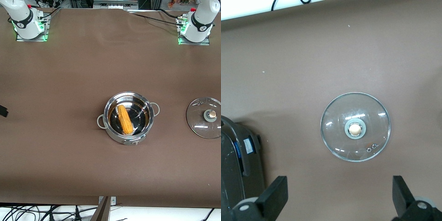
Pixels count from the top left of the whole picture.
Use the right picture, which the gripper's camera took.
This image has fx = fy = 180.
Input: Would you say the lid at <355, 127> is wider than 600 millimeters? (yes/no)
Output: no
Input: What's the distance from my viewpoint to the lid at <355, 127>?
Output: Maybe 0.555 meters.
